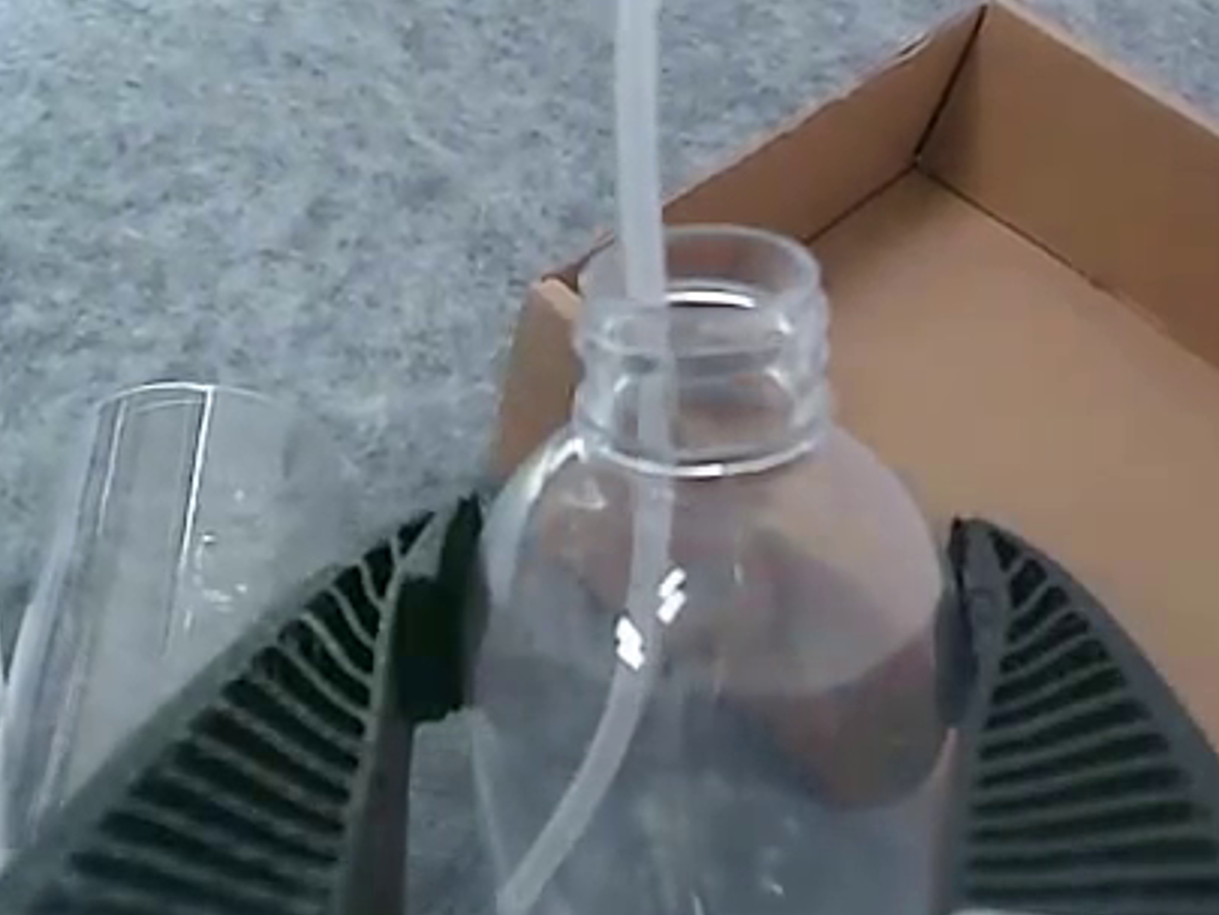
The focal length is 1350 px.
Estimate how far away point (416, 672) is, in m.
0.12
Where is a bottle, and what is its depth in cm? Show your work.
Position in the image: (714, 570)
Endpoints: (474, 611), (949, 611)
Apparent size = 949 - 474 = 475 px
True size ~ 4.2 cm
Depth = focal length * true size / apparent size = 1350 * 4.2 / 475 = 11.9 cm
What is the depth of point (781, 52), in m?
0.37
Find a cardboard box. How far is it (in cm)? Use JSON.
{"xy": [1124, 338], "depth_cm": 31.2}
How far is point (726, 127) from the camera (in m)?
0.34
